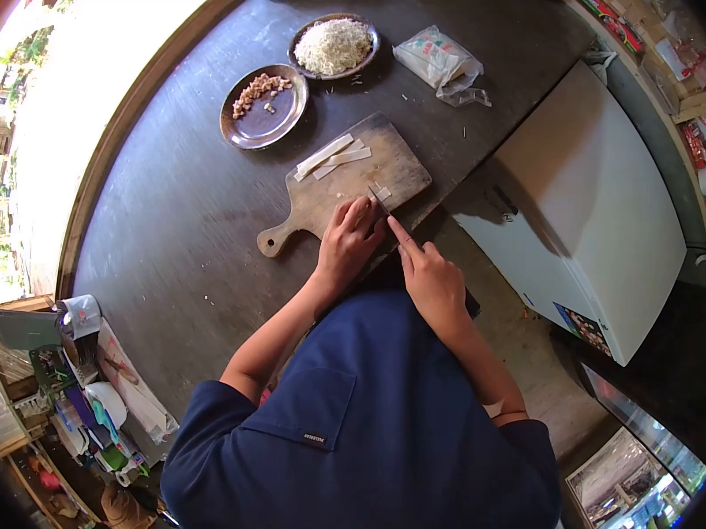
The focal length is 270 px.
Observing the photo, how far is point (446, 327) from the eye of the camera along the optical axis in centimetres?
35.4

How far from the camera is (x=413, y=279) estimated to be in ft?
1.277

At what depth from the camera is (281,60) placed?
0.451 meters

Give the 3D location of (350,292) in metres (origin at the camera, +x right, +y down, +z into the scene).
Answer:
(-0.004, 0.048, 0.463)

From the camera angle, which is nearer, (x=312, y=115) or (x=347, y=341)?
(x=347, y=341)

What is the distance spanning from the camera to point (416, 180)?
0.434 m

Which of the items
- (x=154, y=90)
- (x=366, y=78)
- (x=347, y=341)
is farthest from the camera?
(x=154, y=90)

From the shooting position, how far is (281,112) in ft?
1.484

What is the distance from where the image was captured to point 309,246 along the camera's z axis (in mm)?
484

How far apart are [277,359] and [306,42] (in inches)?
23.87

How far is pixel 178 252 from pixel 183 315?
151 mm

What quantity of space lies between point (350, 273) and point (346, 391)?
21.8 cm

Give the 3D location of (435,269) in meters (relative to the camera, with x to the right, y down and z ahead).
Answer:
(0.114, 0.007, 0.366)

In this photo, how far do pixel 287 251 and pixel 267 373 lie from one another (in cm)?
22.0

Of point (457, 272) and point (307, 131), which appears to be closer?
point (457, 272)

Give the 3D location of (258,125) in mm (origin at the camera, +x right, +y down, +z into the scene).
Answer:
(-188, -274, 462)

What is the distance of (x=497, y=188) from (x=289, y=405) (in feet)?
2.159

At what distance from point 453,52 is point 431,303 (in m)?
0.460

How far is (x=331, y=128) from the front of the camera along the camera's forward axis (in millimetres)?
456

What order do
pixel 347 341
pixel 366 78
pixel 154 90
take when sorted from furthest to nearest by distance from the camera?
pixel 154 90
pixel 366 78
pixel 347 341

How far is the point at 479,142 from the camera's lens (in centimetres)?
41.9

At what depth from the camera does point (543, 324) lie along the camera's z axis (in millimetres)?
1318

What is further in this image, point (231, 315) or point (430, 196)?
point (231, 315)
